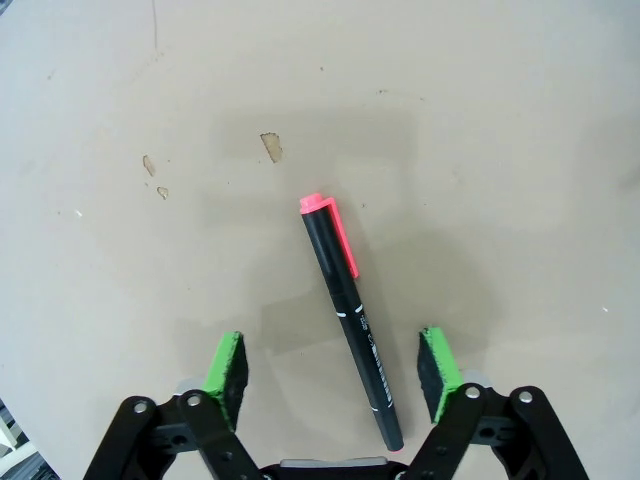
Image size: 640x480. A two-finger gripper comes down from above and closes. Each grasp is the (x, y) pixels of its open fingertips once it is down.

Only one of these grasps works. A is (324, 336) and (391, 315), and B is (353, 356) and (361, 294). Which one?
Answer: A

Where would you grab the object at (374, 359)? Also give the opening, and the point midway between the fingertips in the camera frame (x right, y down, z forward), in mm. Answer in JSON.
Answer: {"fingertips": [[327, 352], [401, 335]], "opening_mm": 33, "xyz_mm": [19, 43, 151]}

